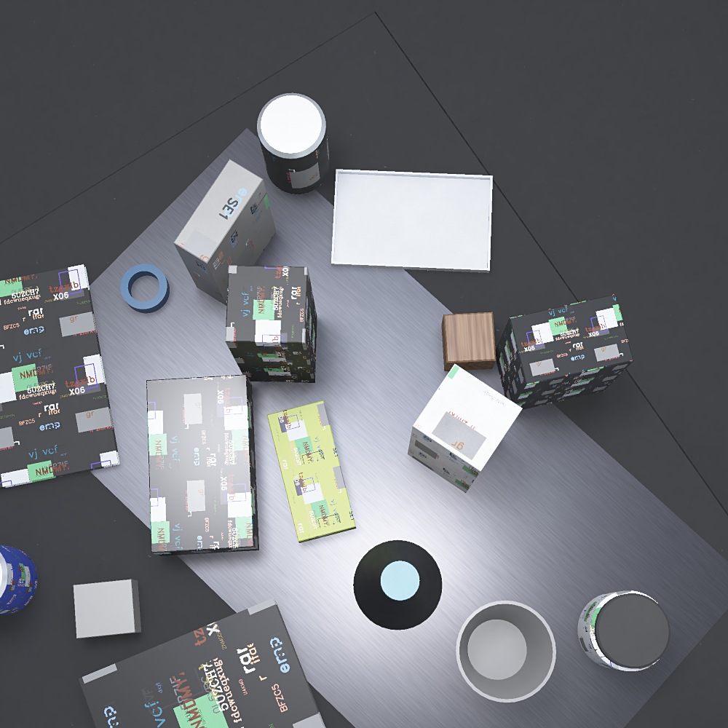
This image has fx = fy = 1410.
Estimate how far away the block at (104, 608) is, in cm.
132.2
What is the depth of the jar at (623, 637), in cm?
124.9
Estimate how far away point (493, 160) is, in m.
2.11
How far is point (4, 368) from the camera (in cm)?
141.3
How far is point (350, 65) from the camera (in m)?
1.48
